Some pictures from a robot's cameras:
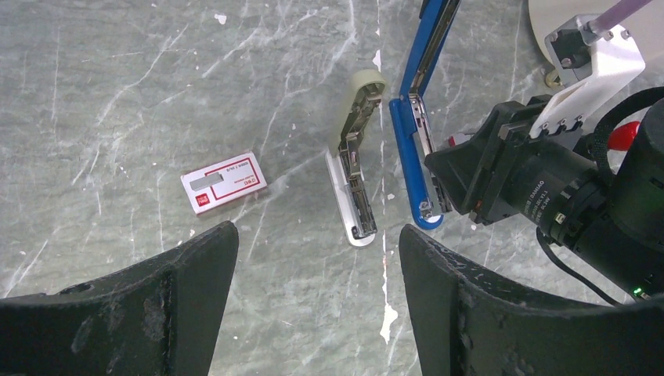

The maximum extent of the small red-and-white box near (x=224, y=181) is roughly 6.7 cm.
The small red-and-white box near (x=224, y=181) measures 3.7 cm across.
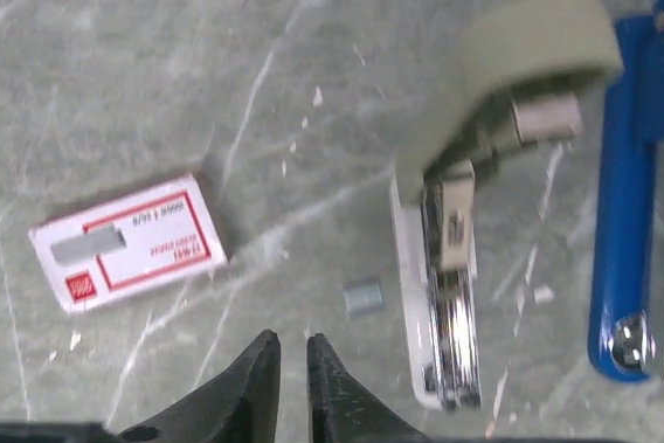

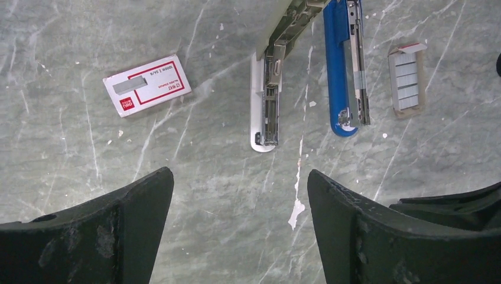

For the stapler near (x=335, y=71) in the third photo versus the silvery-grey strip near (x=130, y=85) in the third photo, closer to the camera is the silvery-grey strip.
